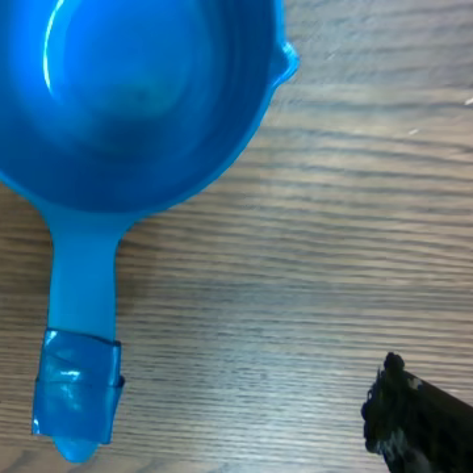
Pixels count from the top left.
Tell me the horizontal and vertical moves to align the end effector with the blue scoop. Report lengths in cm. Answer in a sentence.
2.4 centimetres to the left and 5.2 centimetres up should do it.

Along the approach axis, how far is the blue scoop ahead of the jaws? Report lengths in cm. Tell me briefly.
Roughly 8.2 centimetres.

